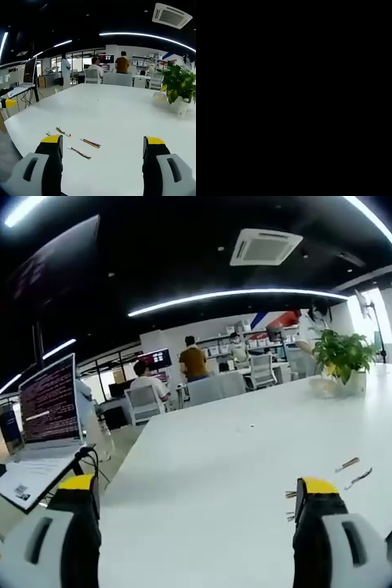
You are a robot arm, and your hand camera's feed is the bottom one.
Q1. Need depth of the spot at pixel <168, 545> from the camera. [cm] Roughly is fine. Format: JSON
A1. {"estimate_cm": 20}

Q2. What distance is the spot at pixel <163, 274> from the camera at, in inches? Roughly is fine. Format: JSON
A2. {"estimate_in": 103}

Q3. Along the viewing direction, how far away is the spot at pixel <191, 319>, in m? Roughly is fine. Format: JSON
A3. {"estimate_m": 5.09}

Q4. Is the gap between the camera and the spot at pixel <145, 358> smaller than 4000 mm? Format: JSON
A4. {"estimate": true}

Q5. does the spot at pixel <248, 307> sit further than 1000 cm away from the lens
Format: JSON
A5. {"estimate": false}

